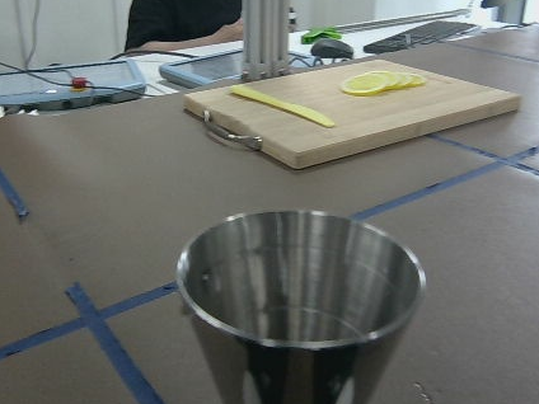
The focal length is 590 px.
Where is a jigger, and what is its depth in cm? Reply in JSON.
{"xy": [286, 376], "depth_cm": 16.7}
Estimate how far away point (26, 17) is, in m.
2.479
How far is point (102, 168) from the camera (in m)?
0.564
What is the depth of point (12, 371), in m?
0.311
